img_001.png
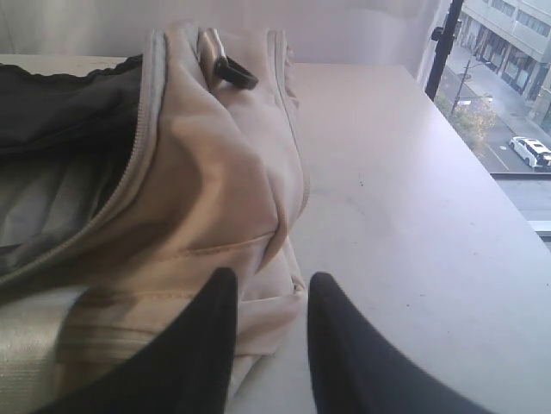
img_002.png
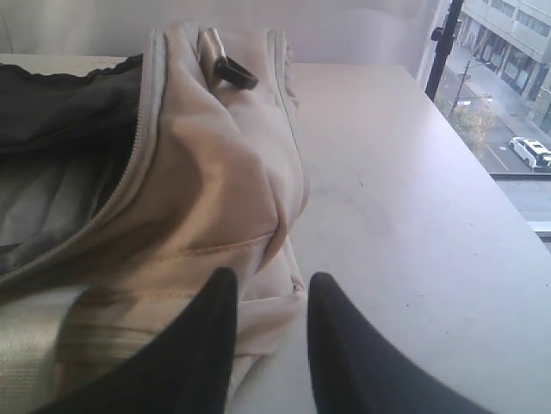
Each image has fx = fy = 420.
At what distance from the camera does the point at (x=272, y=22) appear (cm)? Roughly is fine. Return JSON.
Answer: {"estimate_cm": 65}
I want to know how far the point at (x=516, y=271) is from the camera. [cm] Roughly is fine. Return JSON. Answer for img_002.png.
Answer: {"estimate_cm": 30}
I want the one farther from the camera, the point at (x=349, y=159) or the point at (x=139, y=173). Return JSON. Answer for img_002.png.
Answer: {"estimate": "point at (x=349, y=159)"}
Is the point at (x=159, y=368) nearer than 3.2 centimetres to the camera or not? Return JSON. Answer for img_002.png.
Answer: {"estimate": false}
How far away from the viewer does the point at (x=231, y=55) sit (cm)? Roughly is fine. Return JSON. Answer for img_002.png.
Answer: {"estimate_cm": 25}
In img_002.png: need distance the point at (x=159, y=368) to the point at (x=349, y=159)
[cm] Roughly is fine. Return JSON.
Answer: {"estimate_cm": 37}
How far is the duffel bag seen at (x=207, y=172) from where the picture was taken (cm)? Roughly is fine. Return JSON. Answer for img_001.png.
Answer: {"estimate_cm": 18}
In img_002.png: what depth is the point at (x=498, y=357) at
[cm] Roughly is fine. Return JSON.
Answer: {"estimate_cm": 24}
